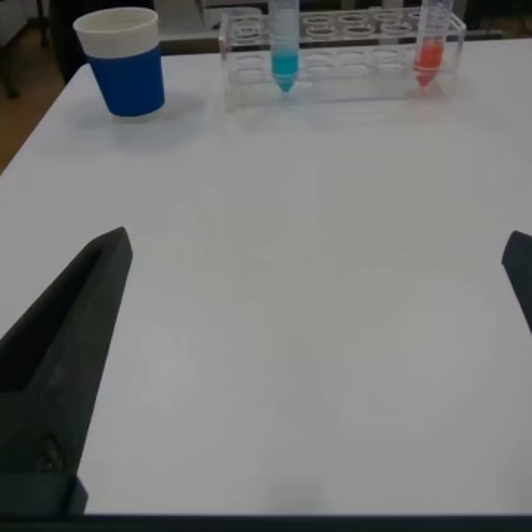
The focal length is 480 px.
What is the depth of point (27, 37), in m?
2.94
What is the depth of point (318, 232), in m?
0.35
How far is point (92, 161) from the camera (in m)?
0.43
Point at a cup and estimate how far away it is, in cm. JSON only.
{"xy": [118, 37], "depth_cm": 42.1}
